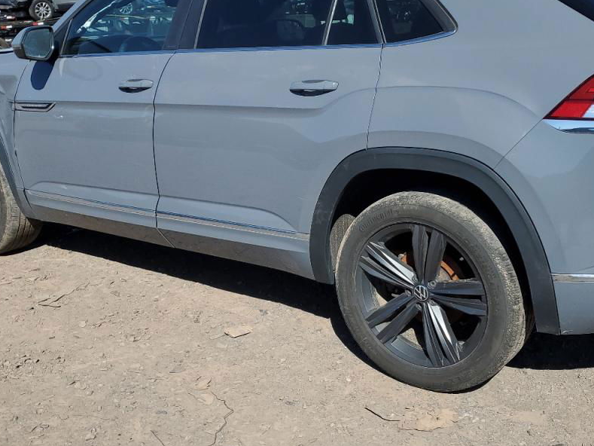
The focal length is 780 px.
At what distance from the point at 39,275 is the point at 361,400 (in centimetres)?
253

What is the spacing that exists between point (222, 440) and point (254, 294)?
1478 millimetres

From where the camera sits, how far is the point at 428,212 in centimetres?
310

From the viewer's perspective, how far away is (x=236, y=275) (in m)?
4.81

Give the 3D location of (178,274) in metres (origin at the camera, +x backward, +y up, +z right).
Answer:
(-4.87, -0.32, -0.73)

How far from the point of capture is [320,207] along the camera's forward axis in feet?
11.2

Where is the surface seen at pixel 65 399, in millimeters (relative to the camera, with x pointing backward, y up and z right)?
(-3432, -759, -998)

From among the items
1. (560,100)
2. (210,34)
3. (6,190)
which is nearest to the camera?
(560,100)

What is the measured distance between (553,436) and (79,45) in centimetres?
317

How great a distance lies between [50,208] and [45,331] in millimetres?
843

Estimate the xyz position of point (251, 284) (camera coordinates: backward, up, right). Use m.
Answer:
(-4.66, -0.36, -0.27)

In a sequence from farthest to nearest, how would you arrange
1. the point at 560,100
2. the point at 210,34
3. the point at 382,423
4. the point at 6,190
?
1. the point at 6,190
2. the point at 210,34
3. the point at 382,423
4. the point at 560,100

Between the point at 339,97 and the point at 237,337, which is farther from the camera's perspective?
the point at 237,337

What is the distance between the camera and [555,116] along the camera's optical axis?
2.70m

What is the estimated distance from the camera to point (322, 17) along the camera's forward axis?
3.44 meters

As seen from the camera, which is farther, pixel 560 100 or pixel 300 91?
pixel 300 91

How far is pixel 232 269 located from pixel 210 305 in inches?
22.9

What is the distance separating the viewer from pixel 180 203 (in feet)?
12.9

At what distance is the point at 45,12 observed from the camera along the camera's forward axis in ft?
85.7

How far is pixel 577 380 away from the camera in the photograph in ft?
11.2

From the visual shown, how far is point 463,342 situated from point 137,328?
174 centimetres

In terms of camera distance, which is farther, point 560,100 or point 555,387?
point 555,387

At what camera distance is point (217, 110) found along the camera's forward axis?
3.64 meters
